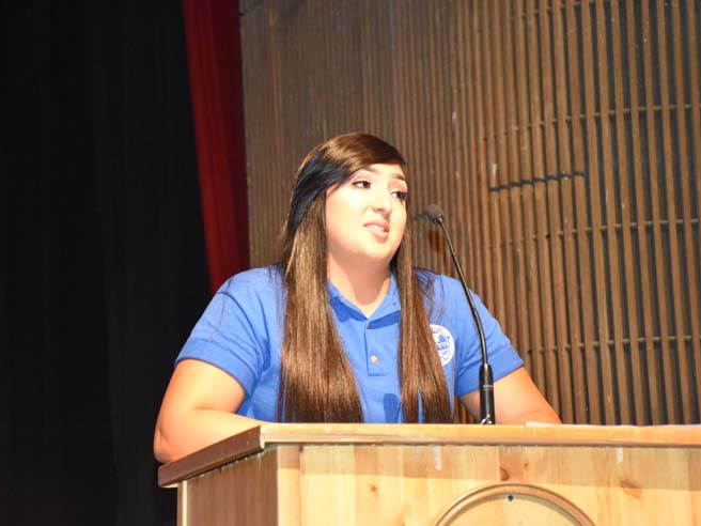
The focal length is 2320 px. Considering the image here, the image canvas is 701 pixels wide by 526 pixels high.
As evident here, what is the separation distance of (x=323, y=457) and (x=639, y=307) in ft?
16.9

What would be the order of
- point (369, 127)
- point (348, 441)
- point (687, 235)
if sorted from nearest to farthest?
point (348, 441) → point (687, 235) → point (369, 127)

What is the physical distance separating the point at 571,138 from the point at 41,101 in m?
3.35

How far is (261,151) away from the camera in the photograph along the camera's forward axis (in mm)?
12918

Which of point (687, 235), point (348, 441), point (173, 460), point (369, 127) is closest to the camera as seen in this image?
point (348, 441)

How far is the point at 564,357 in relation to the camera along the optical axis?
8899 millimetres

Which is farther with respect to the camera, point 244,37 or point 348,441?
point 244,37

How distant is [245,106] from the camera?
13.2 m

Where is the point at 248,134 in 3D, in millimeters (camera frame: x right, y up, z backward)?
(-577, 728, -13122)

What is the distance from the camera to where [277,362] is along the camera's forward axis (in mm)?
5235

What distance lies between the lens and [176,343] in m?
11.8

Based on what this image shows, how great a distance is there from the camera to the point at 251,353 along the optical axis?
5160 millimetres

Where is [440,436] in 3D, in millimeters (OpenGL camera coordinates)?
(144, -278, -3714)

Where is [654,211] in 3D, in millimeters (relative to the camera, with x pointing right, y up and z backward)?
(1142, 195, -8709)

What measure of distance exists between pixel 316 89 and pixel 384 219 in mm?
6625

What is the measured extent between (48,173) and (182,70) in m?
1.23

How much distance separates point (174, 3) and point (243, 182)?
4.02ft

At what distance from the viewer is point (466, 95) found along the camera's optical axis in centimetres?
976

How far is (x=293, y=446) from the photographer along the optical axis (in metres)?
3.63

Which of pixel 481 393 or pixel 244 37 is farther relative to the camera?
pixel 244 37

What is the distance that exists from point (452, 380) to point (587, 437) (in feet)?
5.54

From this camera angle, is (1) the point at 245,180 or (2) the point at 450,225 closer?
(2) the point at 450,225

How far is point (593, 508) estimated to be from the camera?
389cm
